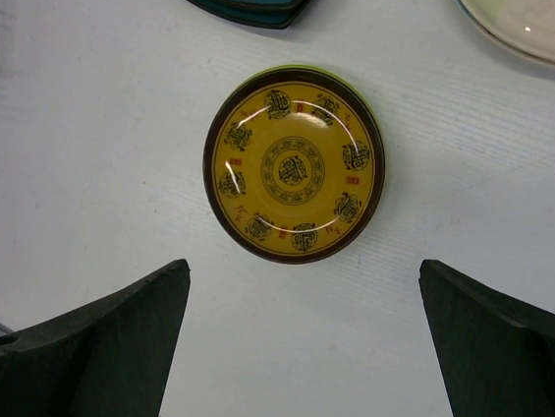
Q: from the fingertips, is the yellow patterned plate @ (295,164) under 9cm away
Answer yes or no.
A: no
